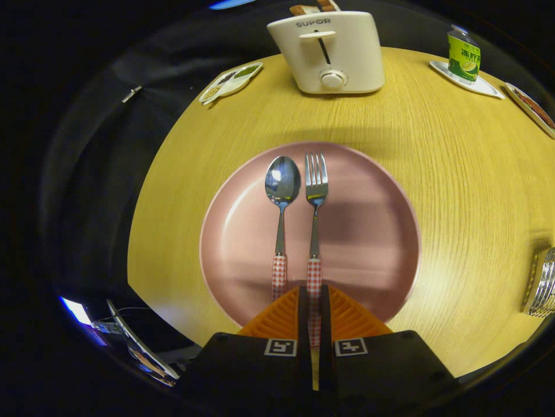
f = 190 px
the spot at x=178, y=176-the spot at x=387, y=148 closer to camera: the spot at x=387, y=148
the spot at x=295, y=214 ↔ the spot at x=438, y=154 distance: 16.9 cm
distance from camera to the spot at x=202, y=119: 36.5 cm
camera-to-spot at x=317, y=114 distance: 22.2 cm
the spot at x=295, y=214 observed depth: 17.9 cm
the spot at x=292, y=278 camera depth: 16.0 cm
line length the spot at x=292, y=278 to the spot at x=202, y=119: 41.1 cm
